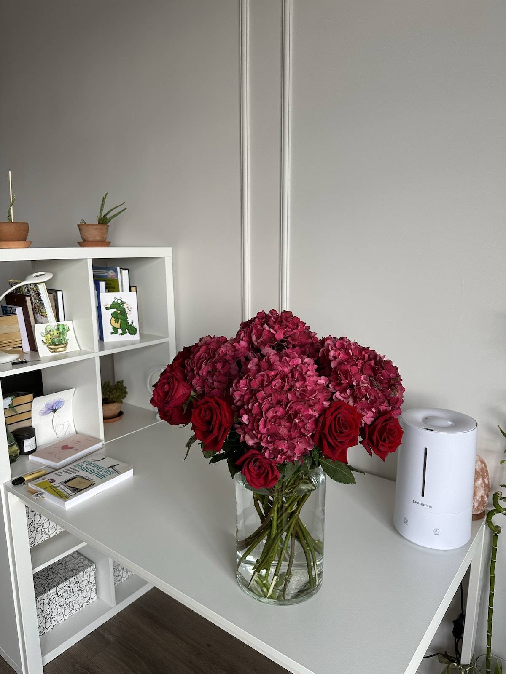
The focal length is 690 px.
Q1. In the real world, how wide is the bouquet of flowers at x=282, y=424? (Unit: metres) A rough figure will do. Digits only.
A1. 0.4

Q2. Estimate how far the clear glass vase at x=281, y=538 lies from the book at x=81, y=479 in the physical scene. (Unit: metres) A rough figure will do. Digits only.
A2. 0.6

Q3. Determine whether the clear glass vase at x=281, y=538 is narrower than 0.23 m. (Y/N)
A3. Y

